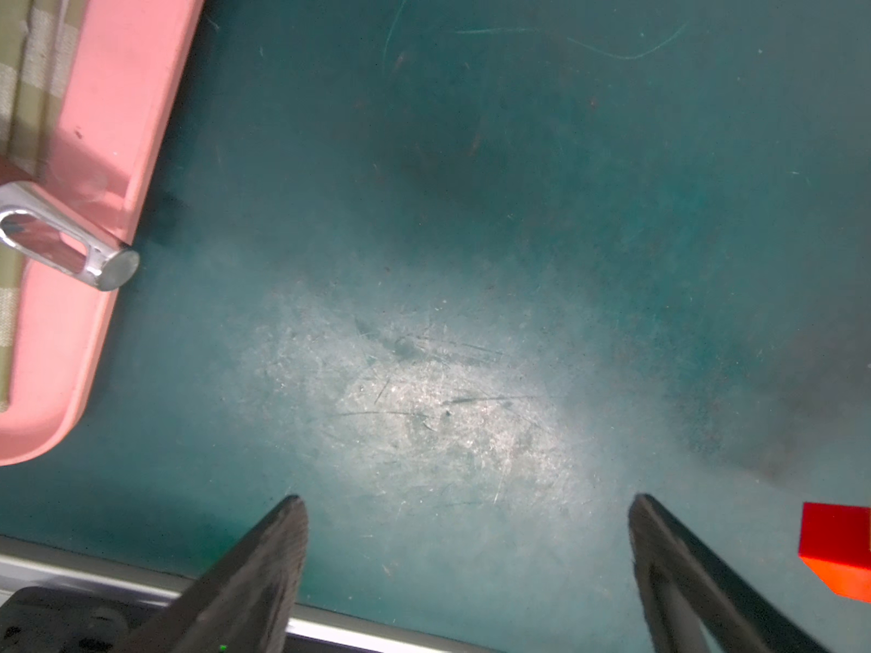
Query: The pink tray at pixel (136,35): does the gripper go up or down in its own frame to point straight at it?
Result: Up
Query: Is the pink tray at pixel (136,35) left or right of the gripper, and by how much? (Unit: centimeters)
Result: Left by 11.8 cm
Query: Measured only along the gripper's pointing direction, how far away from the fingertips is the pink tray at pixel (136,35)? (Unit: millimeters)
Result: 96 mm
